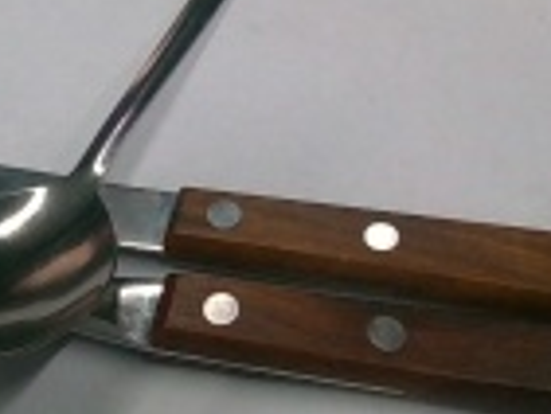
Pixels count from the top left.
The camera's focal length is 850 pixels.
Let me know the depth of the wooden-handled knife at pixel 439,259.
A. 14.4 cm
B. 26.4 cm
A.
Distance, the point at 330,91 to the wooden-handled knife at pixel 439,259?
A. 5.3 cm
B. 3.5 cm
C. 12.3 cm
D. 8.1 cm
A.
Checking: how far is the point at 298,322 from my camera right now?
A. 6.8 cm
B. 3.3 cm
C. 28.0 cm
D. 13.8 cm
D.
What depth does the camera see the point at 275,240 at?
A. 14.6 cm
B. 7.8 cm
A.
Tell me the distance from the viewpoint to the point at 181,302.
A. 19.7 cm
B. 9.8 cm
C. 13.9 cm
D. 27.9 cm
C.
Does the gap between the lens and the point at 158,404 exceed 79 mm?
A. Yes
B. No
A.
